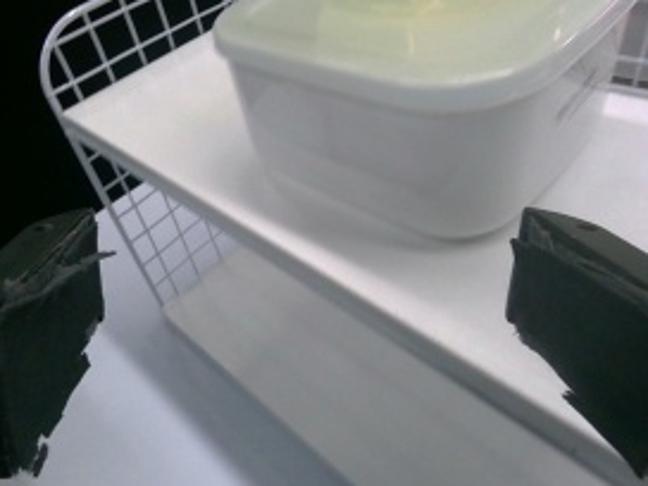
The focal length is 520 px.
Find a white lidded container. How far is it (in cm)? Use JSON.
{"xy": [437, 75], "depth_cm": 13.1}
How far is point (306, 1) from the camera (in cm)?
18.7
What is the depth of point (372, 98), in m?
0.142
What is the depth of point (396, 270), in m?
0.167
